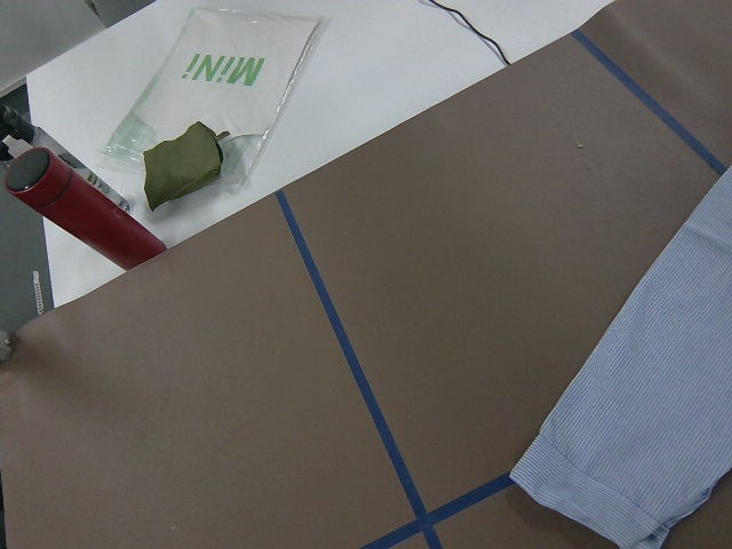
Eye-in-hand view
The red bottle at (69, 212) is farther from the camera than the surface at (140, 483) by 9.6 centimeters.
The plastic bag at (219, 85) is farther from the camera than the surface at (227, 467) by 39.7 centimeters.
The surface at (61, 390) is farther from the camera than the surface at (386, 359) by 8.2 centimeters.
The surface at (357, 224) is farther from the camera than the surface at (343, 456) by 10.5 centimeters.
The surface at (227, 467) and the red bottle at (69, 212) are 35.5 centimeters apart.
